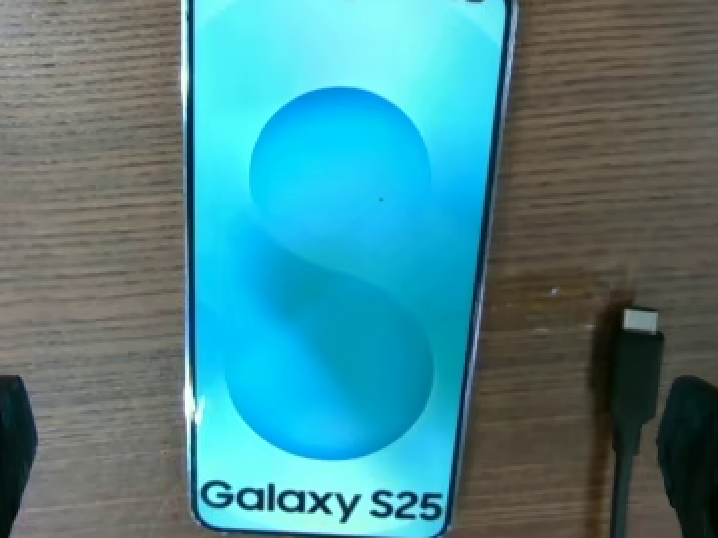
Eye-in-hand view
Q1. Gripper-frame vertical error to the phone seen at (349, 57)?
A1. 3.4 centimeters up

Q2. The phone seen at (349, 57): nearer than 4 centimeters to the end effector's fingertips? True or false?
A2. False

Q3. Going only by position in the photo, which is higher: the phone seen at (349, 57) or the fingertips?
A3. The phone seen at (349, 57)

